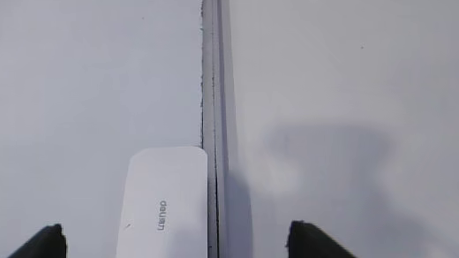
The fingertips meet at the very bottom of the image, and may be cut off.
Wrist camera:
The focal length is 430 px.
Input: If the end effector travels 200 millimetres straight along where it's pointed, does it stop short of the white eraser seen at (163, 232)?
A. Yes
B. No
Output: B
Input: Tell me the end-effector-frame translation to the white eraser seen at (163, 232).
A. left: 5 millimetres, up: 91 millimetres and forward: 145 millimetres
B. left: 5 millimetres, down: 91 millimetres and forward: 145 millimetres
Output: B
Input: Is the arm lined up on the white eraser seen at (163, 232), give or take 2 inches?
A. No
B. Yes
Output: A
